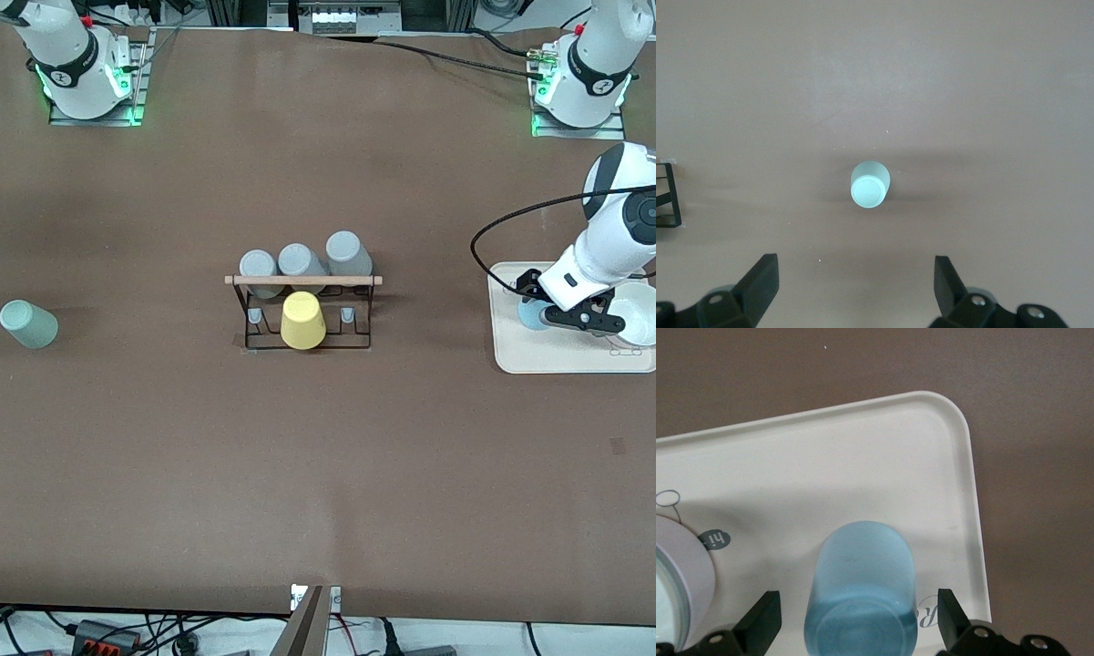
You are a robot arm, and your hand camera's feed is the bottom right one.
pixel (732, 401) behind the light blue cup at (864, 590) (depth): 6 centimeters
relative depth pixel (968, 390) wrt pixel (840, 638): 7 centimeters
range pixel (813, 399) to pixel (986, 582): 19 centimeters
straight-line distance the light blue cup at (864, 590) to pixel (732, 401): 16 centimeters
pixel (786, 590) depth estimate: 21 centimeters
